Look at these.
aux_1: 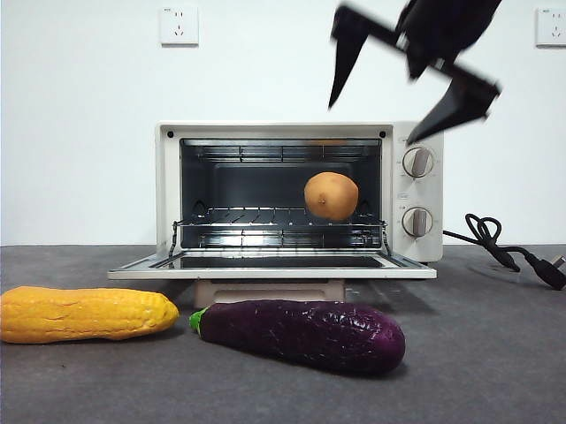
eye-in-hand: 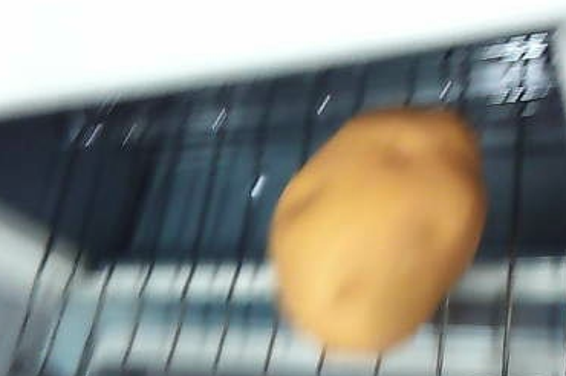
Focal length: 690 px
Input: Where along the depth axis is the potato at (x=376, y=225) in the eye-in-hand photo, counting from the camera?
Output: 19.5 centimetres
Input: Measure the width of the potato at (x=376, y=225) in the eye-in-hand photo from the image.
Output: 8.3 centimetres
